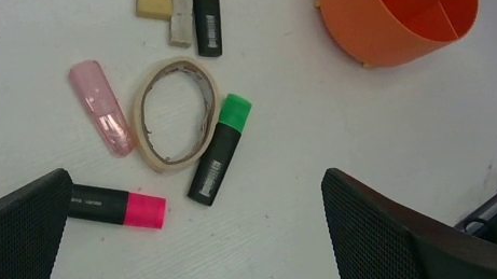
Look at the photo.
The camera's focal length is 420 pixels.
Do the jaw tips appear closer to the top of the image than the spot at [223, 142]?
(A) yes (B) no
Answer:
(B)
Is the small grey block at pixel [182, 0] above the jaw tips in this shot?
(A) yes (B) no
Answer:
(A)
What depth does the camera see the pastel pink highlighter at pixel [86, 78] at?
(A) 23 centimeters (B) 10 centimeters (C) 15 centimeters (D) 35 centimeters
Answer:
(D)
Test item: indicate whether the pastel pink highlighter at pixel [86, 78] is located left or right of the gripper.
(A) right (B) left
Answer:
(B)
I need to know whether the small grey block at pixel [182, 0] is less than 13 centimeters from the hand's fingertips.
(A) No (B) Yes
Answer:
(A)
